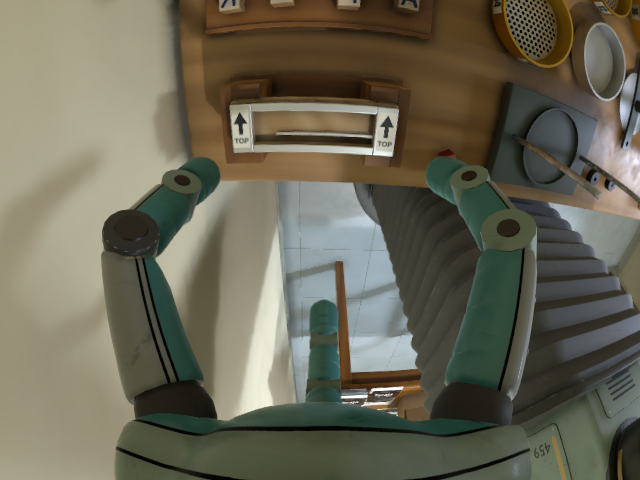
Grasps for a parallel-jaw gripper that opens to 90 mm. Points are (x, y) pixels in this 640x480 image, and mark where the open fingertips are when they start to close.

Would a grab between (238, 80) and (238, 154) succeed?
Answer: No

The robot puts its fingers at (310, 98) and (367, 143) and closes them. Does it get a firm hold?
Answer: No

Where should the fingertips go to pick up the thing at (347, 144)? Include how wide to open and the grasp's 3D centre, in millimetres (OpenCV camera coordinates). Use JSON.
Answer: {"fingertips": [[313, 152], [315, 85]], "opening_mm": 70, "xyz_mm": [-6, -116, 250]}

